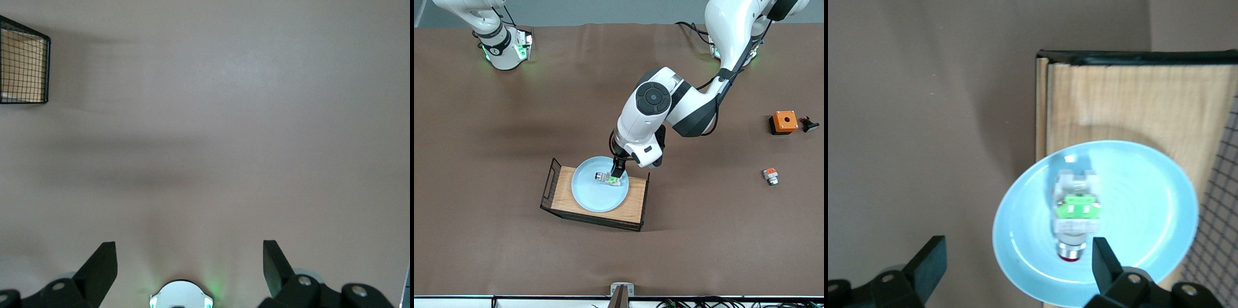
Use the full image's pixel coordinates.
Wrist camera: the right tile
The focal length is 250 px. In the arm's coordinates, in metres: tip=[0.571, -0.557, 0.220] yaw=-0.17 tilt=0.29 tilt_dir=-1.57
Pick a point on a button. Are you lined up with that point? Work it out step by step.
Button: pixel (1076, 215)
Where the gripper would land: (1019, 202)
Error right in the picture ≈ 0.047 m
Error up in the picture ≈ 0.000 m
Picture right, in the arm's axes = (cos(yaw), sin(yaw)) = (cos(-0.17), sin(-0.17)) = (0.986, -0.169)
Picture up, in the arm's axes = (-sin(yaw), cos(yaw)) = (0.169, 0.986)
Move = error right × picture right + error up × picture up = 0.047 × (0.986, -0.169) + 0.000 × (0.169, 0.986) = (0.046, -0.008) m
Goal = tip + move = (0.571, -0.557) + (0.046, -0.008) = (0.617, -0.565) m
Distance to move = √(0.046² + (-0.008)²) = 0.047 m
Lined up (within 0.02 m)? 0.047 ≥ 0.02, so no
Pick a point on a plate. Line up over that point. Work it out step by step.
Plate: pixel (1143, 212)
Where the gripper would land: (1019, 202)
Error right in the picture ≈ 0.117 m
Error up in the picture ≈ -0.021 m
Picture right, in the arm's axes = (cos(yaw), sin(yaw)) = (cos(-0.17), sin(-0.17)) = (0.986, -0.169)
Picture up, in the arm's axes = (-sin(yaw), cos(yaw)) = (0.169, 0.986)
Move = error right × picture right + error up × picture up = 0.117 × (0.986, -0.169) + (-0.021) × (0.169, 0.986) = (0.112, -0.040) m
Goal = tip + move = (0.571, -0.557) + (0.112, -0.040) = (0.683, -0.597) m
Distance to move = √(0.112² + (-0.040)²) = 0.119 m
Lined up before the move (within 0.02 m)? 0.119 ≥ 0.02, so no
